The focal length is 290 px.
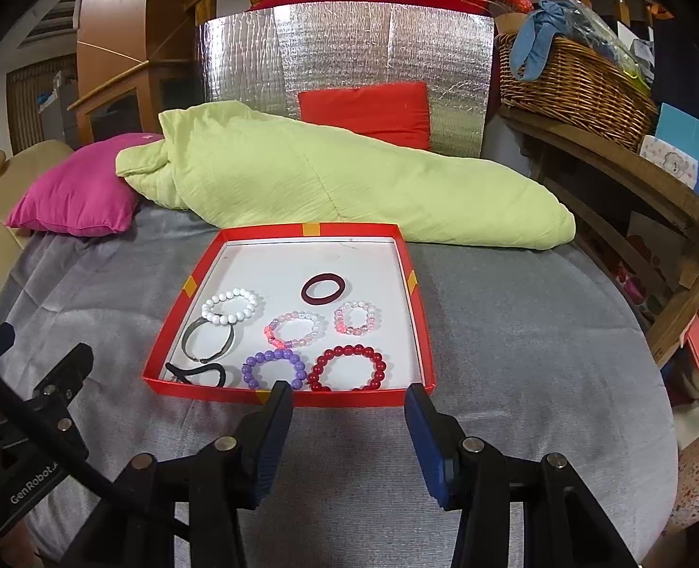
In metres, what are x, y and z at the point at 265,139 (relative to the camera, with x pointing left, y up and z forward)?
(0.135, 0.239, 0.427)

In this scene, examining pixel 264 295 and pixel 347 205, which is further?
pixel 347 205

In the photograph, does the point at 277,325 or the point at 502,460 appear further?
the point at 277,325

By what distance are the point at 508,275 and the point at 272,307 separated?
1.087 feet

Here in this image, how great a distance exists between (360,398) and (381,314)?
0.11m

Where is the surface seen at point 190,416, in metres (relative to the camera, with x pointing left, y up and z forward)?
(0.145, -0.117, 0.216)

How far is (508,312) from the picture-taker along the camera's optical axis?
32.7cm

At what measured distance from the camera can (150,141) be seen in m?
0.55

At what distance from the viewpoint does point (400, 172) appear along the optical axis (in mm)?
430

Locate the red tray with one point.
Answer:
(292, 397)

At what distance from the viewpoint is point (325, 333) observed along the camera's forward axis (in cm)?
29.1

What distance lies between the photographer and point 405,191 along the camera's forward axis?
425 mm

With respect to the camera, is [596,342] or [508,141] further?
[508,141]

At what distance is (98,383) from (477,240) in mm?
556

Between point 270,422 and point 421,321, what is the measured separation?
216mm

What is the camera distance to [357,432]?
0.21 metres

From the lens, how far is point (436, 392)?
0.24m

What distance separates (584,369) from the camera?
252mm
